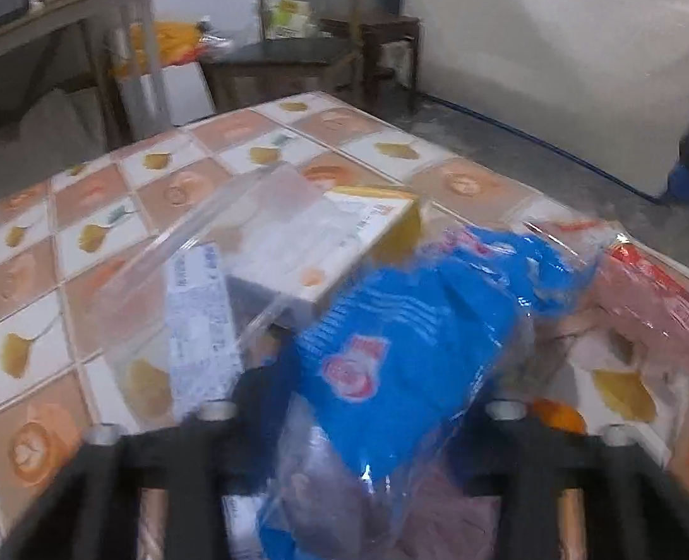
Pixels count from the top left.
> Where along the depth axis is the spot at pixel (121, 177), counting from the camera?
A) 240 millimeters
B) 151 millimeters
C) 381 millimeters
C
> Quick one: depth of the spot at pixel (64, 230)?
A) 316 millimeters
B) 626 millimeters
A
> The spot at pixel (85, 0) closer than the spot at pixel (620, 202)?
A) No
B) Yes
B
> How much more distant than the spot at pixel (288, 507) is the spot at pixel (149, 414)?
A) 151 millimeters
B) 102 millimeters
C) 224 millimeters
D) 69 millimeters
B
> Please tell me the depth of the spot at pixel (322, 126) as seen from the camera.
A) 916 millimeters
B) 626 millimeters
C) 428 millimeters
C
